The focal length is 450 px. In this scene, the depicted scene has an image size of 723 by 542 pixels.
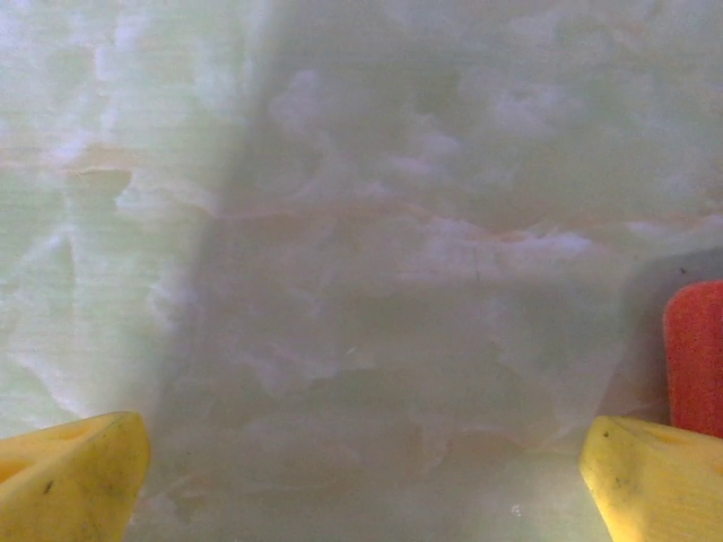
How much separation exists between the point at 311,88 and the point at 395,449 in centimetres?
8.2

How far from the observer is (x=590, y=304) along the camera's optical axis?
9.4 centimetres

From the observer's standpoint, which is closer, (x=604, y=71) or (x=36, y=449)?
(x=36, y=449)

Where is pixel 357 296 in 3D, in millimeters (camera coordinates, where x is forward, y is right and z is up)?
(97, -1, -6)

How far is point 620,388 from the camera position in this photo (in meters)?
0.093

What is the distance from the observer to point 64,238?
100 millimetres

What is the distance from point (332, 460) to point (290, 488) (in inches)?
0.43

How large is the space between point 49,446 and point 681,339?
0.380 feet

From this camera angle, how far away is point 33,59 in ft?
0.339

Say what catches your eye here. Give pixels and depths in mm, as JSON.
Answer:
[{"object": "holder", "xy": [695, 356], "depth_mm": 82}]

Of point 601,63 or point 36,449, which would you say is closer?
point 36,449

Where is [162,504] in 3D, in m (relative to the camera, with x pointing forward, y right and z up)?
(0.096, -0.044, -0.051)

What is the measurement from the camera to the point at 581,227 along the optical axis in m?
0.095

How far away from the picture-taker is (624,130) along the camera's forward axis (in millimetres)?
96

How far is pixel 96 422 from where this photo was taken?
84 mm

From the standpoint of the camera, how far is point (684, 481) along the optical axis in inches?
2.72
